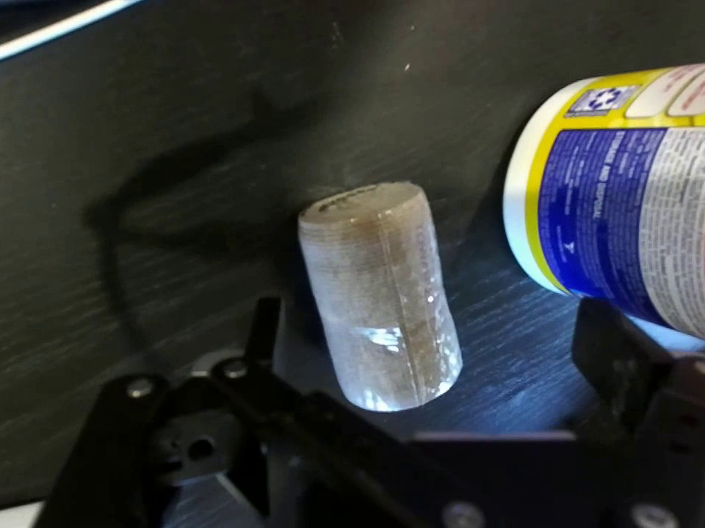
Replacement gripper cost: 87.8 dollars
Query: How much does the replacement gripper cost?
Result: The replacement gripper costs 87.8 dollars.
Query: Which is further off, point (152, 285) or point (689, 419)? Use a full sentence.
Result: Out of point (152, 285) and point (689, 419), the one further from the camera is point (152, 285).
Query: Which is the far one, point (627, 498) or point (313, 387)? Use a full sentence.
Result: Comparing point (627, 498) with point (313, 387), the object at greater depth is point (313, 387).
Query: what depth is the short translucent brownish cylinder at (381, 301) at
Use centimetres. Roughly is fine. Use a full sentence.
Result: From where the picture was taken, the short translucent brownish cylinder at (381, 301) is about 19 centimetres away.
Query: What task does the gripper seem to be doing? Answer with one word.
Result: Grasping
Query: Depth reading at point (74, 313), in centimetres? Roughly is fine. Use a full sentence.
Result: The camera sees point (74, 313) at a depth of 19 centimetres.
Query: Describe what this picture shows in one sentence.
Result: A black gripper is above a dark wood-grain surface holding a brownish cylinder in shiny clear wrapping, with a white, yellow and blue labelled container lying at the right.
